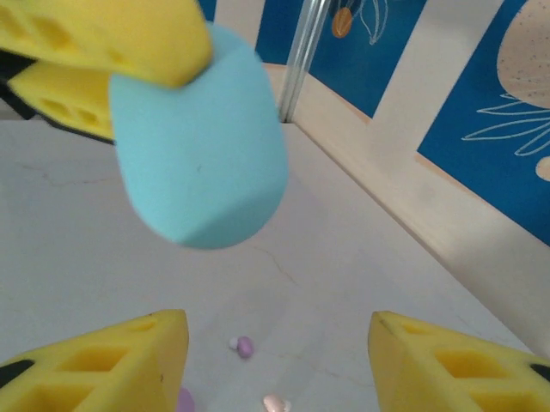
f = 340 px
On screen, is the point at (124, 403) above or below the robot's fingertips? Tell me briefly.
In the 2D image, the point at (124, 403) is below the robot's fingertips.

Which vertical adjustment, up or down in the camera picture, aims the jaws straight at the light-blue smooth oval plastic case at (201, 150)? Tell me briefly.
Up, toward the light-blue smooth oval plastic case.

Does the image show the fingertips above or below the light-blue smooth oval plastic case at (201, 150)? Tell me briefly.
In the image, the fingertips are below the light-blue smooth oval plastic case at (201, 150).

